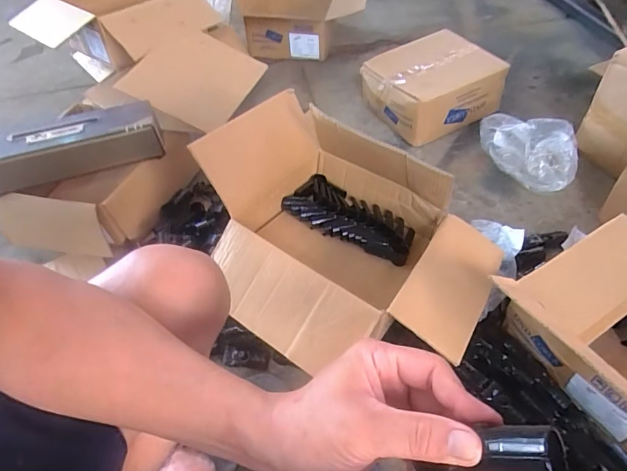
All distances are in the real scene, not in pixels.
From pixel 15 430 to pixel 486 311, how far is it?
2.221 ft

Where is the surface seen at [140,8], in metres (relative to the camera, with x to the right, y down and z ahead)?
(-0.483, -0.637, 1.227)

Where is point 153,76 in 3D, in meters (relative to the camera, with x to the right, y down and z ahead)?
(-0.415, -0.416, 1.139)

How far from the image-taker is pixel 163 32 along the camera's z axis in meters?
1.215

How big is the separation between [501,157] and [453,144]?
0.163 m

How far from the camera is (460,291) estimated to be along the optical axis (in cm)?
67.7

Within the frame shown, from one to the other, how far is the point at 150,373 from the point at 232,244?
16.90 inches

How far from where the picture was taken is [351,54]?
5.015 ft

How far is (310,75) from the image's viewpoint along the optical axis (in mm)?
1475

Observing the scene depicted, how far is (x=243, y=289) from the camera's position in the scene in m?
0.700

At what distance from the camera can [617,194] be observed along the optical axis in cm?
91.3

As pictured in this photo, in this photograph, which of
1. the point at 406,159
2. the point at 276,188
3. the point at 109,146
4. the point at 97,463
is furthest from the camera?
the point at 109,146

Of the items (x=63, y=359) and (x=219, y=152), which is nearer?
(x=63, y=359)

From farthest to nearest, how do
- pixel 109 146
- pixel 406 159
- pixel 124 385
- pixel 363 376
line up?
pixel 109 146 > pixel 406 159 > pixel 124 385 > pixel 363 376

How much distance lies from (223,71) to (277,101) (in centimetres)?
40.8

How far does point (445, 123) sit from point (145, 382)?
1.044m

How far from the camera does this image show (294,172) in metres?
0.866

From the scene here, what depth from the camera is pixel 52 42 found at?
117.9cm

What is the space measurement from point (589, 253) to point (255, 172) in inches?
24.79

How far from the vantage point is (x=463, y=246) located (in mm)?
718

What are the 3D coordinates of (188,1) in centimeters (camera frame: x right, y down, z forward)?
(-36.7, -69.3, 128.4)

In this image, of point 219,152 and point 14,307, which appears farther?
point 219,152

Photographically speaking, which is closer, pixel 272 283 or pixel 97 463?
pixel 97 463
